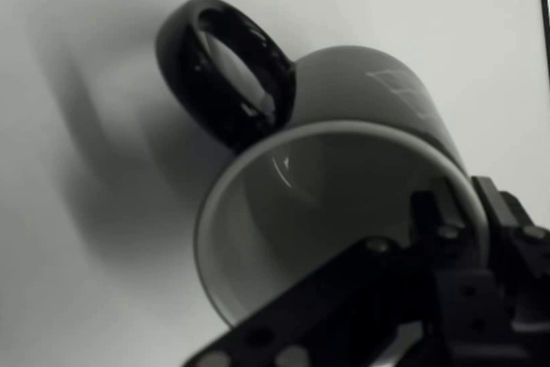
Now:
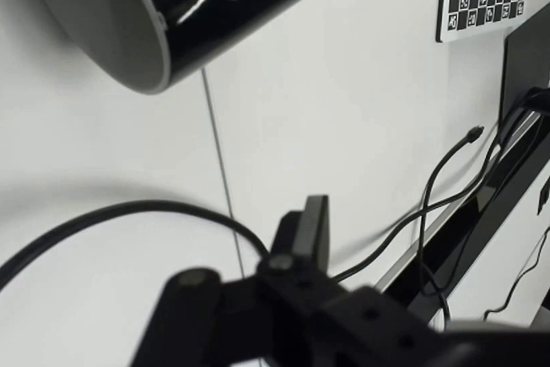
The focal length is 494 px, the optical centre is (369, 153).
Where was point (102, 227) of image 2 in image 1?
out of view
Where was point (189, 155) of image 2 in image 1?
out of view
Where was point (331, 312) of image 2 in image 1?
on the gripper
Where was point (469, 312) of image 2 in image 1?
out of view
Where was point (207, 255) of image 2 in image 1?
out of view
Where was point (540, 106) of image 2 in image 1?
out of view
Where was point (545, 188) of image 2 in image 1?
out of view
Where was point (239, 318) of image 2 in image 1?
on the gripper
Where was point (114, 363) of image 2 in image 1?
out of view
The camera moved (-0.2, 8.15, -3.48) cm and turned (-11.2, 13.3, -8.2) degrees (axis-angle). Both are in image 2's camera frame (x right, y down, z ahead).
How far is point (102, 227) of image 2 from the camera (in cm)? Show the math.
Same point in image 1: out of view, so can't triangulate
Depth ≈ 26.4 cm
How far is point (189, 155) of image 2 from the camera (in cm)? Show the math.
Same point in image 1: out of view, so can't triangulate
Depth ≈ 30.0 cm
